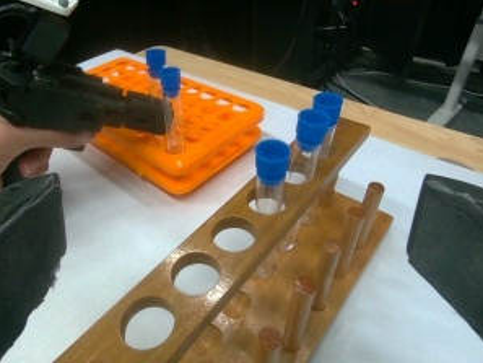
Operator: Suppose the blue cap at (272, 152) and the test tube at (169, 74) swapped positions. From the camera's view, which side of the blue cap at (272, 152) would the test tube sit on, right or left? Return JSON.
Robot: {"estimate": "right"}
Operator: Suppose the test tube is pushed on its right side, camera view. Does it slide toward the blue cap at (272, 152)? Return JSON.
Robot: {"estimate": "no"}
